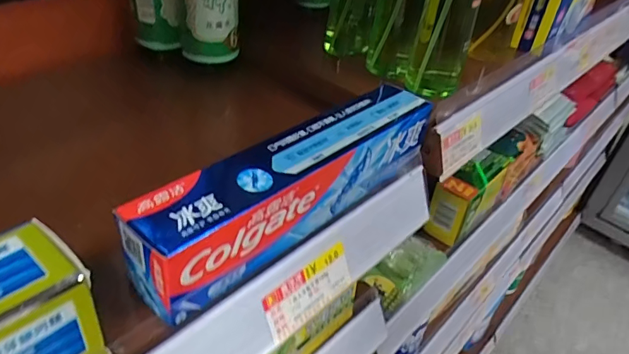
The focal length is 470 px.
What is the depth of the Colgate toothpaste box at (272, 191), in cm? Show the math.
Endpoints: (126, 261), (433, 106)
Physical span ≈ 19.0 cm
Apparent span = √((433 − 126)² + (261 − 106)²) = 344 px
Depth = focal length × physical span / apparent span = 470 × 19.0 / 344 = 26.0 cm
